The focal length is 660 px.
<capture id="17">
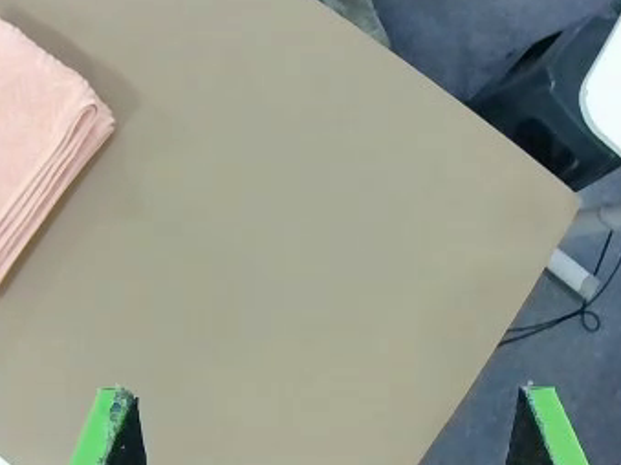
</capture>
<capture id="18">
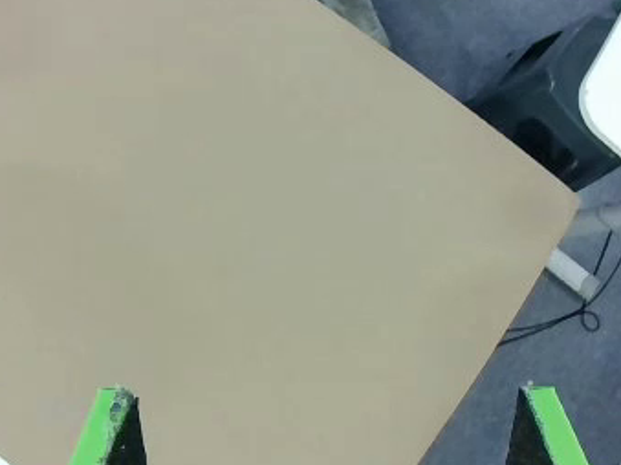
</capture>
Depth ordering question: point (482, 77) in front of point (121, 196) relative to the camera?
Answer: No.
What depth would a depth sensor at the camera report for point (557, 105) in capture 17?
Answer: Approx. 1246 millimeters.
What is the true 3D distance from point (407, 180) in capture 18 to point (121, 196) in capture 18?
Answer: Approx. 300 millimeters.
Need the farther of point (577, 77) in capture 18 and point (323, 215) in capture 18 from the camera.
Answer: Point (577, 77) in capture 18.
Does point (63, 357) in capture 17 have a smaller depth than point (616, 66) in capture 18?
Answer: Yes.
